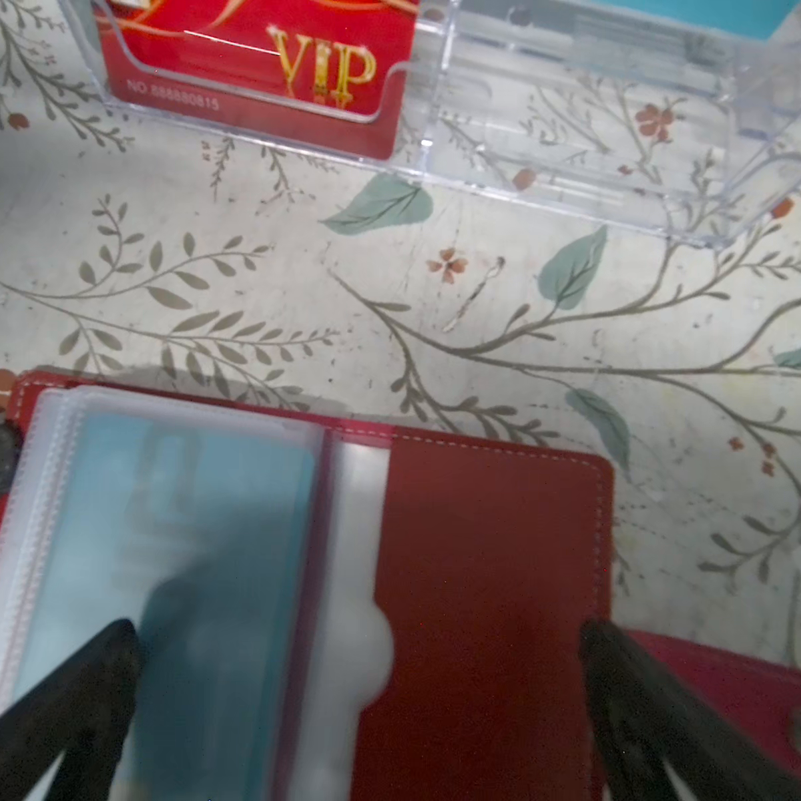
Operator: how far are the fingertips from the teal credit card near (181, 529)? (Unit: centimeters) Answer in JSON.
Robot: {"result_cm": 4.6}
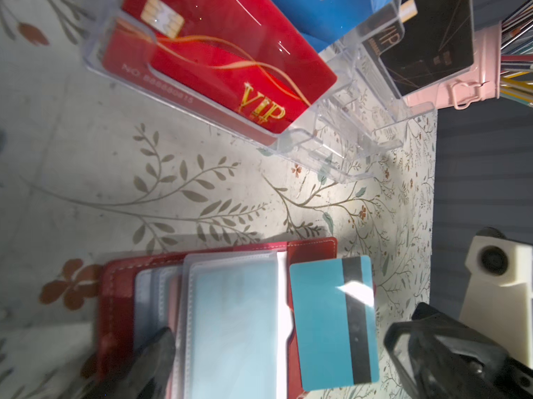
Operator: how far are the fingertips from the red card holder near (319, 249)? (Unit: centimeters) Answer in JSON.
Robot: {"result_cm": 9.7}
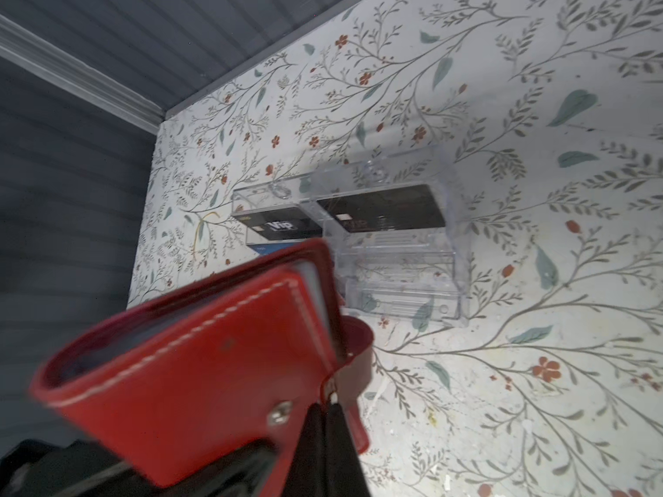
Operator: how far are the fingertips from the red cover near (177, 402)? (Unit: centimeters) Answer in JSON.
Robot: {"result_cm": 4.4}
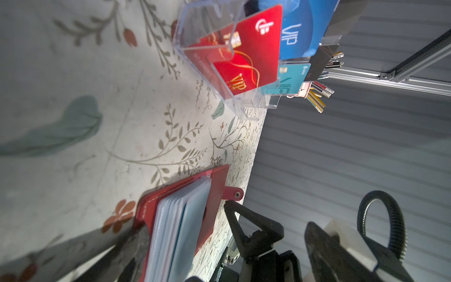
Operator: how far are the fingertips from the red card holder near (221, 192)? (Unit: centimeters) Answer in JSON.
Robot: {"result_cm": 13.9}
